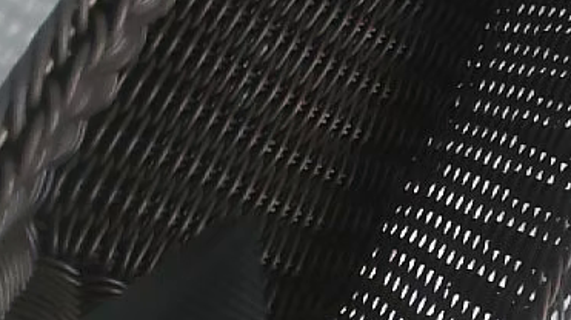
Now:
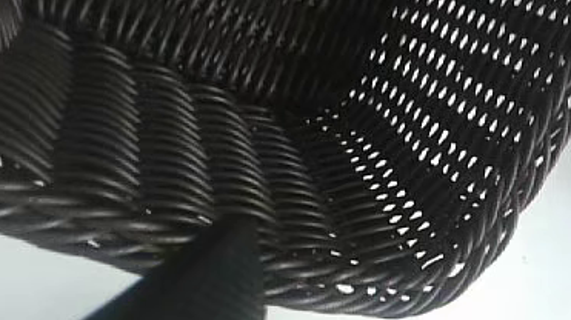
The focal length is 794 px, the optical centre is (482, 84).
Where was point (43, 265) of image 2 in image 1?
out of view
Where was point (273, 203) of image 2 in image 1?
out of view
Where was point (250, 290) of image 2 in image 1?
on the gripper
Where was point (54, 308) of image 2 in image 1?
out of view
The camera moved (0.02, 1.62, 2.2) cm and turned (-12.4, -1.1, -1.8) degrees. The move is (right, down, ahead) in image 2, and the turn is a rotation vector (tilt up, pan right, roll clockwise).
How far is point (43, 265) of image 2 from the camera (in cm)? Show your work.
Same point in image 1: out of view, so can't triangulate
Depth ≈ 32.2 cm
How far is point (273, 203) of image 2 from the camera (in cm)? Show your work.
Same point in image 1: out of view, so can't triangulate
Depth ≈ 26.1 cm
